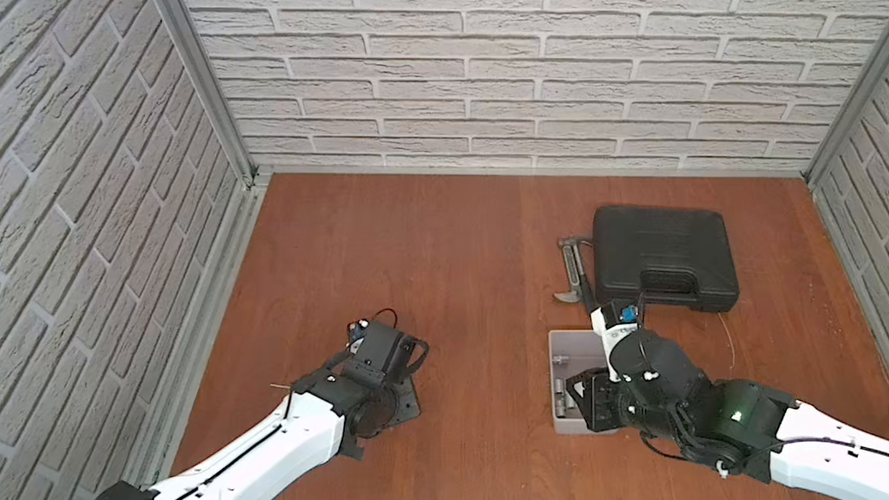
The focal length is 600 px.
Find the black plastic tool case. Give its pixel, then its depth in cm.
(644, 255), 103.8 cm
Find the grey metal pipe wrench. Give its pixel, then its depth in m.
(570, 248), 1.104 m
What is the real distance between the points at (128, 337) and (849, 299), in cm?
117.7
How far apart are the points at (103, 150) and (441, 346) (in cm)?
56.3
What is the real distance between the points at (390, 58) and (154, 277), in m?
0.535
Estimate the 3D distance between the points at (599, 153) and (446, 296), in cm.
45.2
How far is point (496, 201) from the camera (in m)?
1.194
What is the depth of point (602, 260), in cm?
103.7
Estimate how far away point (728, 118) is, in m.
1.164
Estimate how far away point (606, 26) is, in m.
1.017
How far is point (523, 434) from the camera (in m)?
0.892
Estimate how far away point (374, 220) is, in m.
1.158
